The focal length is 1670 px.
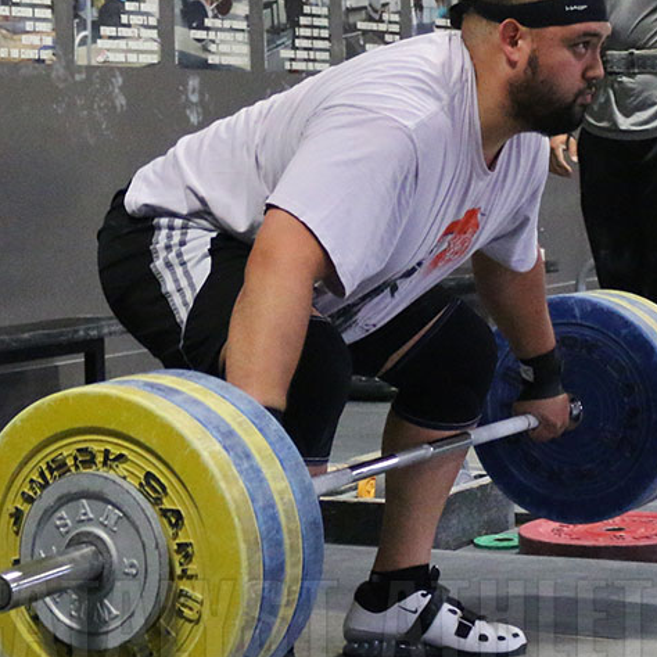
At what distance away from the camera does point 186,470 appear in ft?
5.44

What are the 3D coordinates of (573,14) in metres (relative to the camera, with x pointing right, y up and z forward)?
(0.30, 0.38, 2.02)

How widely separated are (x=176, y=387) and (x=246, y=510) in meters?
0.17

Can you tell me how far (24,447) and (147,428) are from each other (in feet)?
0.57

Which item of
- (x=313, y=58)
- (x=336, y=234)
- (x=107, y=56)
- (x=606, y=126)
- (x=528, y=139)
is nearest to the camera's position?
(x=336, y=234)

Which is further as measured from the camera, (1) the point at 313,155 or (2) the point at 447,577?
(2) the point at 447,577

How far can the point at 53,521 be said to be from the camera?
1767 mm

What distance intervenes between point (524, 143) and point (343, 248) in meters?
0.46

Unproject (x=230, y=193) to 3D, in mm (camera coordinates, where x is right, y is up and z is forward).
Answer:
(-122, 169, 2091)

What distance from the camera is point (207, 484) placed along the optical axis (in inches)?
64.7

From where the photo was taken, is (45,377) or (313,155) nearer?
(313,155)

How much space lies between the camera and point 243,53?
4.98 m

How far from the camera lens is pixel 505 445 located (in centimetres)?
268

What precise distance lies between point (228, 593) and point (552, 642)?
867 millimetres

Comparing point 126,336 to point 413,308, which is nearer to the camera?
point 413,308

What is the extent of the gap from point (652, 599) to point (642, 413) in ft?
0.95

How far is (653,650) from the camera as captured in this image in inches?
91.0

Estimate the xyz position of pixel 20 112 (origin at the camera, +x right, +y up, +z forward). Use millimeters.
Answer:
(-775, 542, 4219)

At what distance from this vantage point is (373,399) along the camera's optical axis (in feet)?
17.3

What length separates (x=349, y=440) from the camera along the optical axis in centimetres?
446

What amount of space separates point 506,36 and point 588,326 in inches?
28.3

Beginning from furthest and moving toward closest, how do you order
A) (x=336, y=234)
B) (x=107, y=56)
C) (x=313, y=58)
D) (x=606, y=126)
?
(x=313, y=58) > (x=107, y=56) > (x=606, y=126) > (x=336, y=234)

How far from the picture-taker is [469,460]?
13.0 feet
